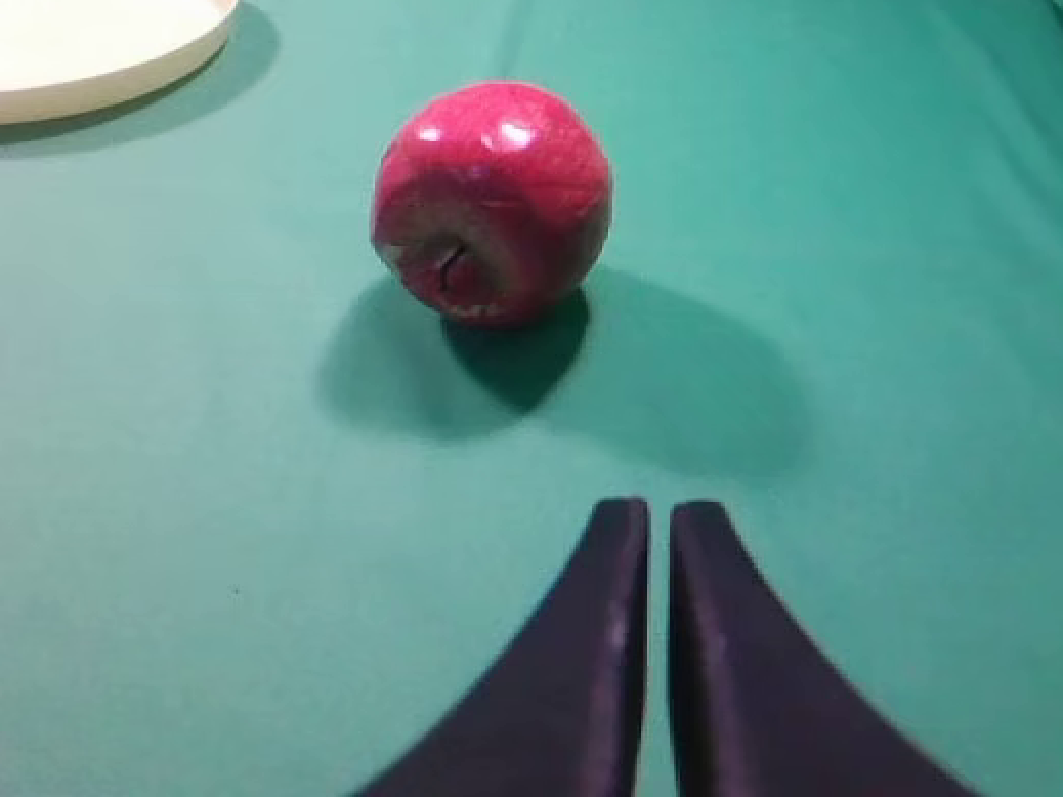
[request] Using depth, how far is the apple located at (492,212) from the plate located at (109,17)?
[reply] 0.328 m or so.
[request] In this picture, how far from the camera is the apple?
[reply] Its depth is about 0.300 m.
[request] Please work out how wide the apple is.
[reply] Something like 0.077 m.
